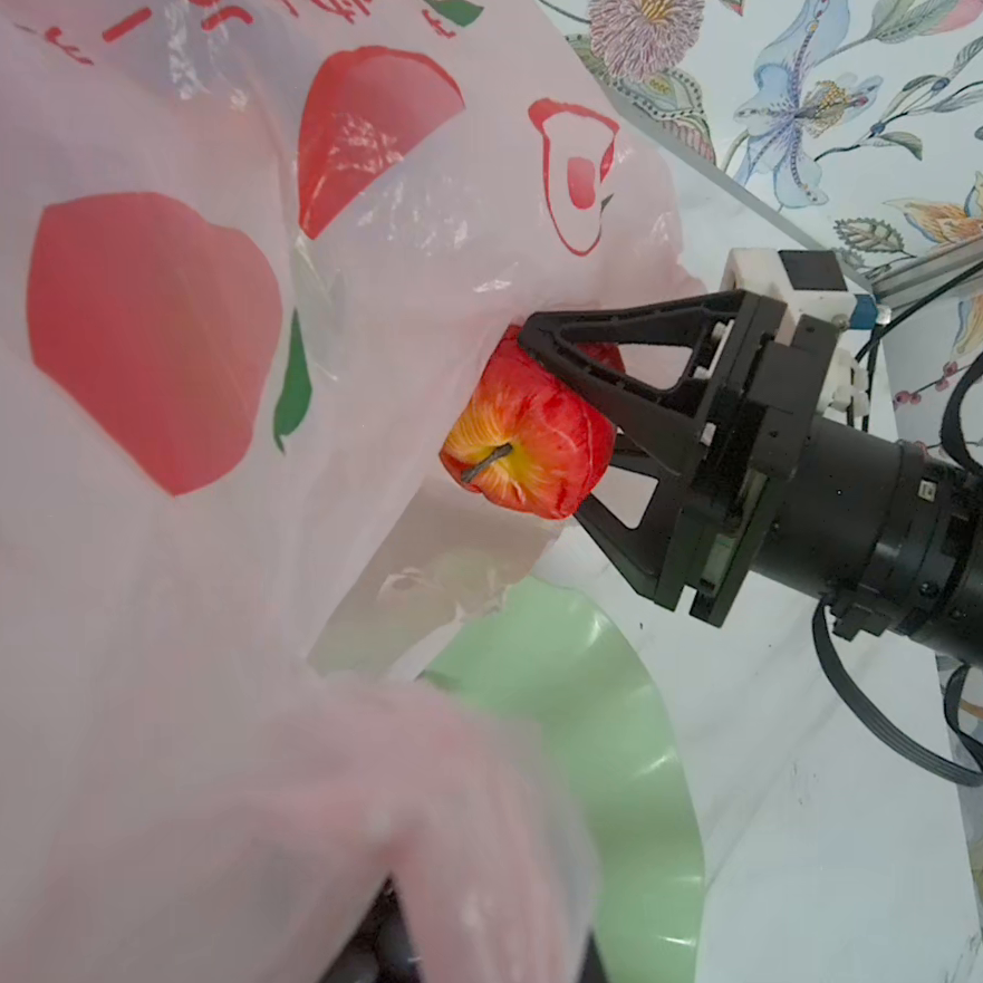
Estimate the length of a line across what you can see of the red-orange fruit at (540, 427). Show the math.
Actual size ≈ 4.5 cm
Edges: (499, 505), (564, 383)
Size in the image = sqrt((564 - 499)^2 + (505 - 383)^2) = 138 px
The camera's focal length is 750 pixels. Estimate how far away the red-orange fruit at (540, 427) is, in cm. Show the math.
Depth = focal length * actual size / size in the image = 750 * 4.5 / 138 = 24.5 cm
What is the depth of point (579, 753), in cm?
32.5
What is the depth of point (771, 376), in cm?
23.1
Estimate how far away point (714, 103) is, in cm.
62.0
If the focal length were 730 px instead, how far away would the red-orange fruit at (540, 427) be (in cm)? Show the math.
Depth = focal length * actual size / size in the image = 730 * 4.5 / 138 = 23.8 cm
